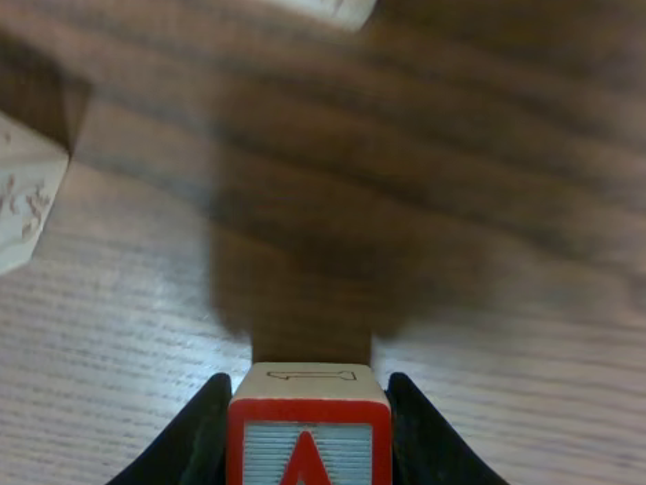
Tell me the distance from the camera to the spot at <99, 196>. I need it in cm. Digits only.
10.0
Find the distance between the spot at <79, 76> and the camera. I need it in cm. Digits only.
9.4
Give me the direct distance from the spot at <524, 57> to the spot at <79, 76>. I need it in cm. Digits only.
9.5
